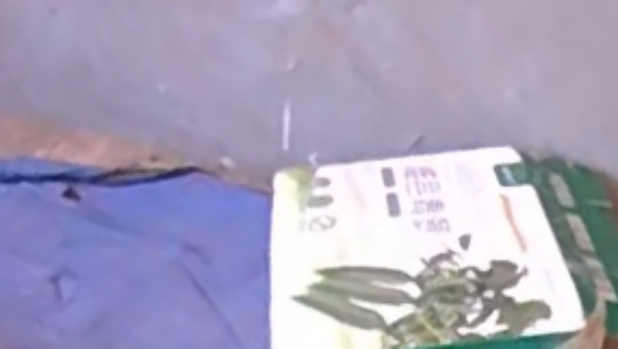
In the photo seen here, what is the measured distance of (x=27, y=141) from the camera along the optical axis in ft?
5.07

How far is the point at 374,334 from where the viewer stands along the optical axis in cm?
104.1

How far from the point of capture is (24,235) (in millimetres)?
1399

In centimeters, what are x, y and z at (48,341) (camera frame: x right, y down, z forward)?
(-27.0, 17.3, 127.5)

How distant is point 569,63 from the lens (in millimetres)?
1266

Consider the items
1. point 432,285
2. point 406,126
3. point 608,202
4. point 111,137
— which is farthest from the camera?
point 111,137

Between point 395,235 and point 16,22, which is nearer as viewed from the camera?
point 395,235

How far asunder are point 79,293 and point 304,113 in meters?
0.33

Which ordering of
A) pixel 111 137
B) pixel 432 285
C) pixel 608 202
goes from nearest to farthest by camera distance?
pixel 432 285 < pixel 608 202 < pixel 111 137

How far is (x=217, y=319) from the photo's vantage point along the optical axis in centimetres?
125.9

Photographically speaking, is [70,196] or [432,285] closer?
[432,285]

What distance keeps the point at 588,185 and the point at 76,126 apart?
25.98 inches

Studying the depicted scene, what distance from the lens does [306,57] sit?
1392mm

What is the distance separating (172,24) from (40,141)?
0.795 ft

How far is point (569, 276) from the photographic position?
107.7 cm

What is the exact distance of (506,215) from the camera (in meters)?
1.18

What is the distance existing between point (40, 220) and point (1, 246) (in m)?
0.06

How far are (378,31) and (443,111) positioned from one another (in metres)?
0.12

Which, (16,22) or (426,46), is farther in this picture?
(16,22)

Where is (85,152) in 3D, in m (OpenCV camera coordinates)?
(-0.278, -0.027, 1.522)

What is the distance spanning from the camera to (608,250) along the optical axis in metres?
1.16

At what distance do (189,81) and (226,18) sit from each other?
0.382ft

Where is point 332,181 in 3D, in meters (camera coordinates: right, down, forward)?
(0.025, 0.007, 1.264)
